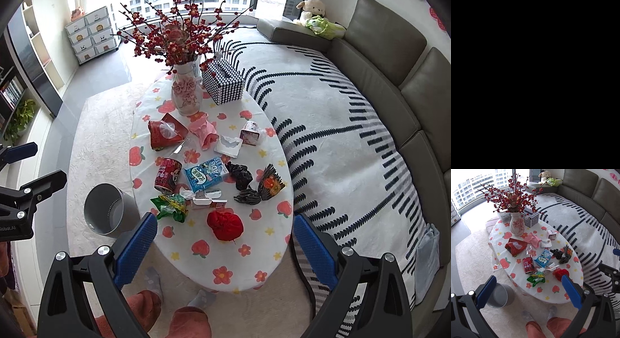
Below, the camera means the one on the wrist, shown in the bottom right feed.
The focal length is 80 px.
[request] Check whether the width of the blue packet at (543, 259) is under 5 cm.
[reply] No.
